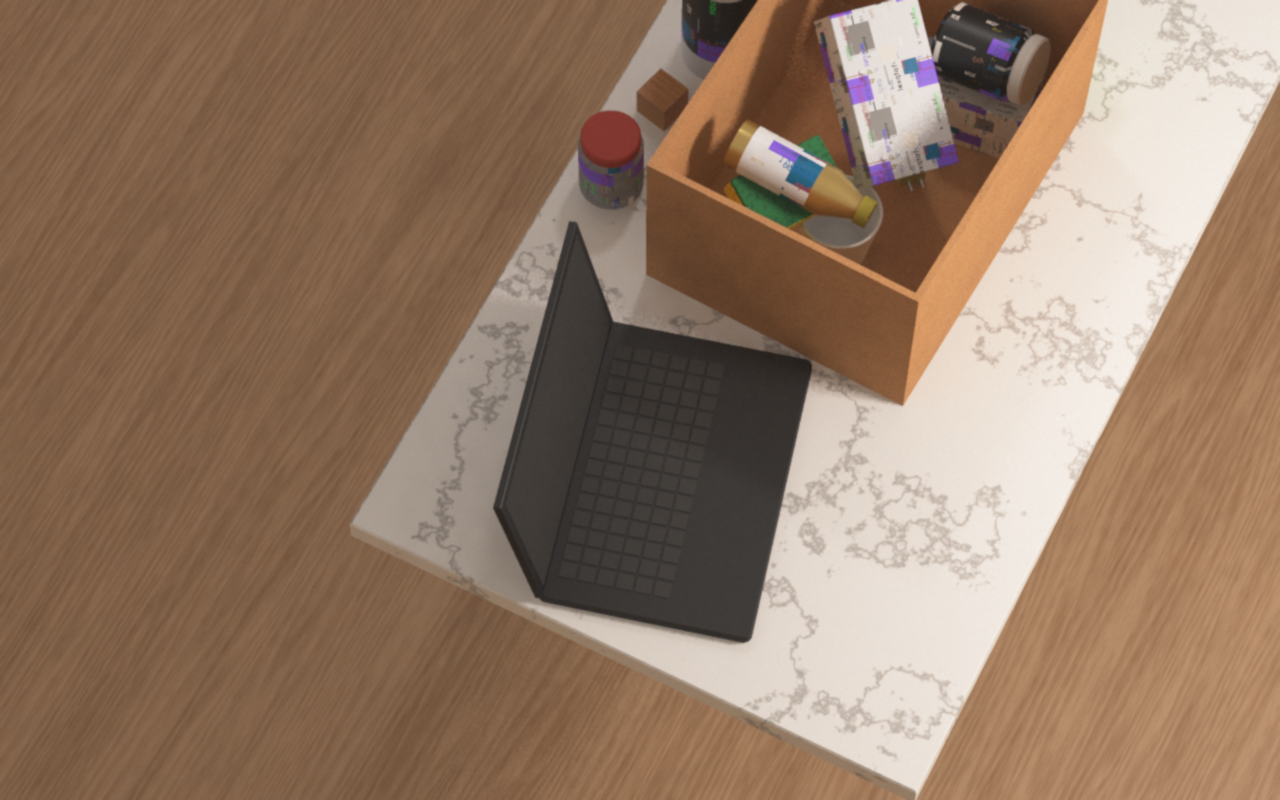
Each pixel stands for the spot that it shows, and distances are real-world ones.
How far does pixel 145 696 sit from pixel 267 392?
0.413 meters

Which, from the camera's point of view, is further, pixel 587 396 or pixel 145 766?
pixel 145 766

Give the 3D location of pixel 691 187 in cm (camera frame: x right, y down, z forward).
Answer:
(5.0, -20.6, 341.7)

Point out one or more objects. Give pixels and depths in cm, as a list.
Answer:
- bottle [796,175]: 348.4 cm
- jar [990,54]: 355.2 cm

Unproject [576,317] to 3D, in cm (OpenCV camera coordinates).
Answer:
(-6.2, -8.1, 345.5)

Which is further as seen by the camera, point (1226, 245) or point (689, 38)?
point (1226, 245)

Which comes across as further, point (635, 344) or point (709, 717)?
point (709, 717)

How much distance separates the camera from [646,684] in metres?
4.089

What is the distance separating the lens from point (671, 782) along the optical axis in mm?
4034

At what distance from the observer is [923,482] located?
3518 mm

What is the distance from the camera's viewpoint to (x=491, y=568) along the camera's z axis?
347.5 centimetres

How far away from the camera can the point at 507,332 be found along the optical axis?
3594mm

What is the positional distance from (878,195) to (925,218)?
55mm

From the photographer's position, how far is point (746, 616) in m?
3.439

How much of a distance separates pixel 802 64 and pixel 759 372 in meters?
0.375

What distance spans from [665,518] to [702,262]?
262 millimetres

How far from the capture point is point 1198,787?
403.3cm

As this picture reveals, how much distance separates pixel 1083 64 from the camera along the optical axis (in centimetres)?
356.7
